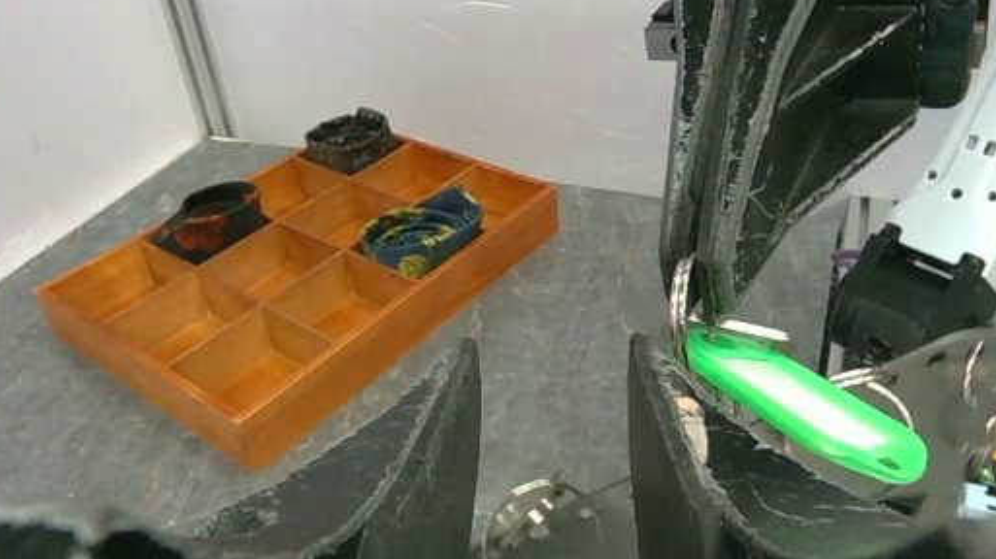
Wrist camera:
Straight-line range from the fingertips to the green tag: 5.0 cm.
